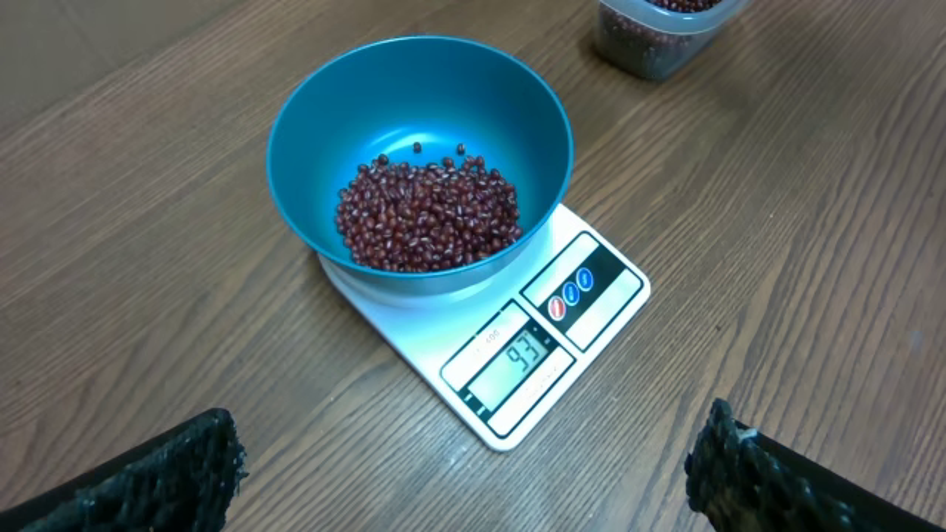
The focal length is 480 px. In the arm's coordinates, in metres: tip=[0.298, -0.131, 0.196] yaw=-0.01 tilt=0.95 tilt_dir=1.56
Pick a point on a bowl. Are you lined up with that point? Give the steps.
Bowl: pixel (435, 90)
Spot straight below the gripper: (474, 494)
Error right in the picture ≈ -0.028 m
Error up in the picture ≈ 0.244 m
Picture right, in the arm's axes = (cos(yaw), sin(yaw)) = (cos(-0.01), sin(-0.01)) = (1.000, -0.010)
Picture up, in the arm's axes = (-sin(yaw), cos(yaw)) = (0.010, 1.000)
Move = error right × picture right + error up × picture up = -0.028 × (1.000, -0.010) + 0.244 × (0.010, 1.000) = (-0.026, 0.244) m
New position = tip + move = (0.298, -0.131) + (-0.026, 0.244) = (0.272, 0.113) m
Length of the move = √((-0.026)² + 0.244²) = 0.245 m
Lined up (within 0.02 m)? 0.245 ≥ 0.02, so no
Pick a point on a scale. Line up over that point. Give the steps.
Scale: pixel (500, 340)
Spot straight below the gripper: (474, 494)
Error right in the picture ≈ 0.015 m
Error up in the picture ≈ 0.085 m
Picture right, in the arm's axes = (cos(yaw), sin(yaw)) = (cos(-0.01), sin(-0.01)) = (1.000, -0.010)
Picture up, in the arm's axes = (-sin(yaw), cos(yaw)) = (0.010, 1.000)
Move = error right × picture right + error up × picture up = 0.015 × (1.000, -0.010) + 0.085 × (0.010, 1.000) = (0.016, 0.085) m
New position = tip + move = (0.298, -0.131) + (0.016, 0.085) = (0.314, -0.046) m
Length of the move = √(0.016² + 0.085²) = 0.086 m
Lined up already (within 0.02 m)? 0.086 ≥ 0.02, so no
